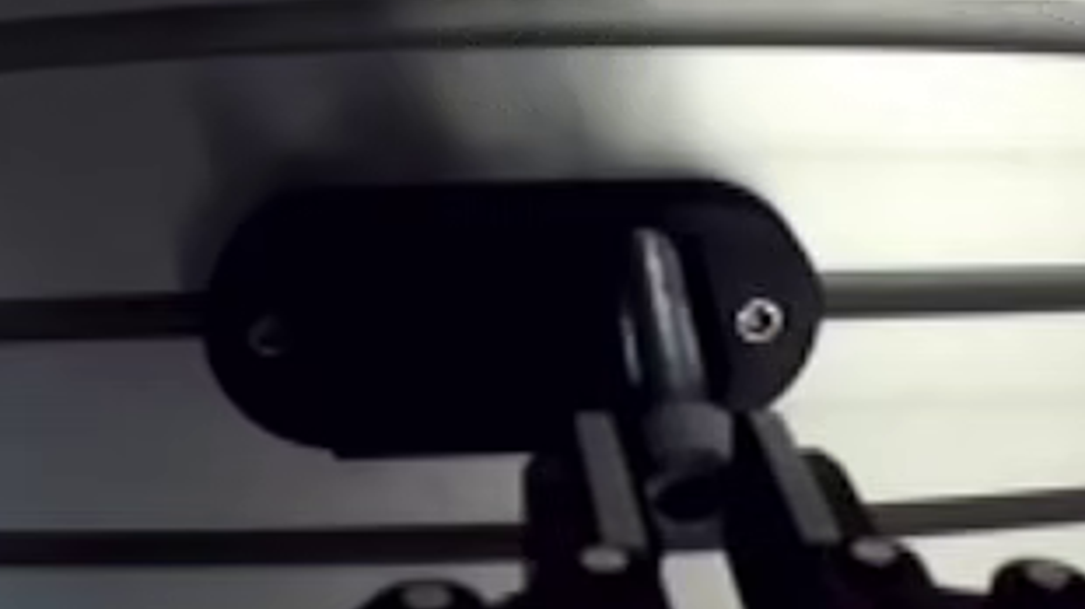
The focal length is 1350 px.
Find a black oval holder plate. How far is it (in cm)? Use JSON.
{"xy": [397, 323], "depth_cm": 22.0}
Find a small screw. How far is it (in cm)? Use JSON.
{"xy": [764, 320], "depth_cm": 22.4}
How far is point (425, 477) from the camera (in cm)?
24.7
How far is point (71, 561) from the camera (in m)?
0.26
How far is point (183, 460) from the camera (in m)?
0.24
